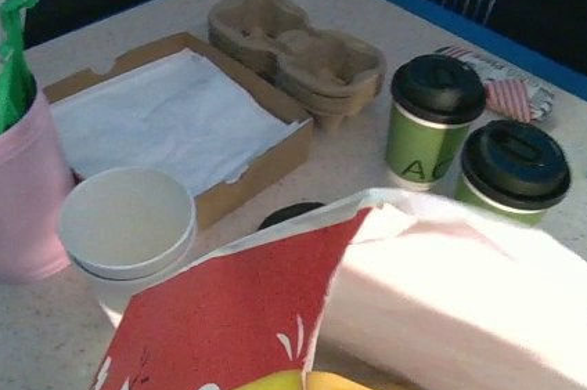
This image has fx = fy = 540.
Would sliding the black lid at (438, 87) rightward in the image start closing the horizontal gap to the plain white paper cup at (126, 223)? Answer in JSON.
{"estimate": "no"}
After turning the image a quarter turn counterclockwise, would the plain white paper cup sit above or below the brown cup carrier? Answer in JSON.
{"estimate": "below"}
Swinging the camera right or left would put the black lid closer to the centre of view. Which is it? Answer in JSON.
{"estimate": "right"}
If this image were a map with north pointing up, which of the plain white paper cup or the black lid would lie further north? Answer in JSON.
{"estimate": "the black lid"}
